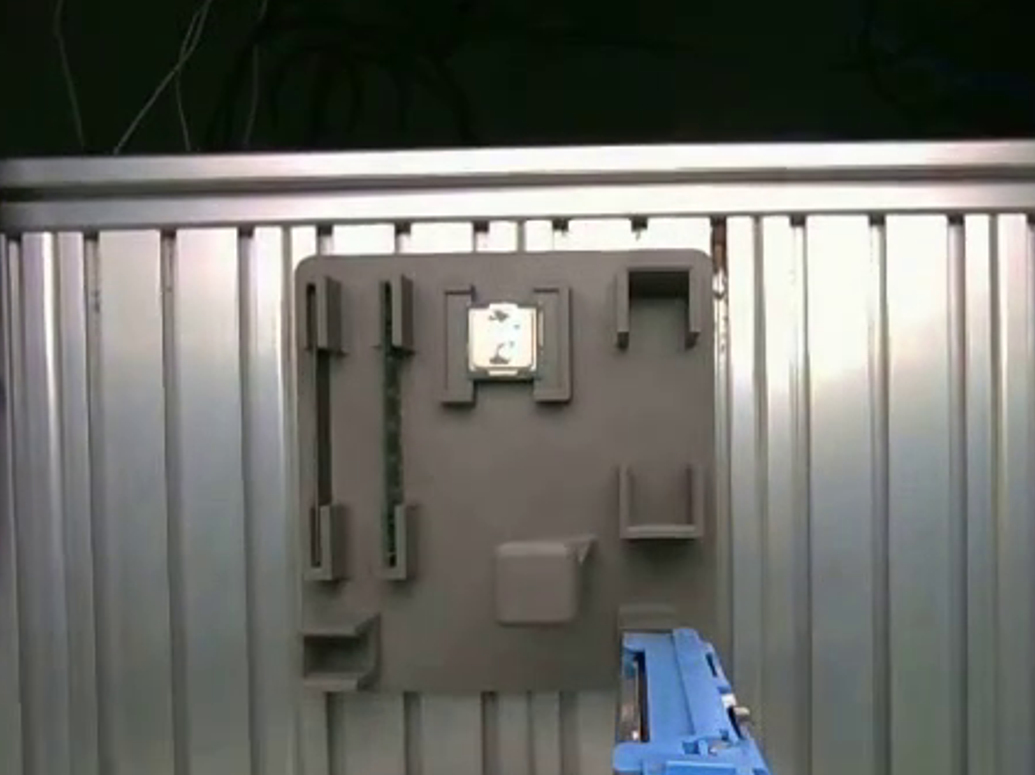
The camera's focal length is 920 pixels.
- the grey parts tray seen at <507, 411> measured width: 8.0 inches.
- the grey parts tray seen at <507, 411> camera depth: 17.8 inches.
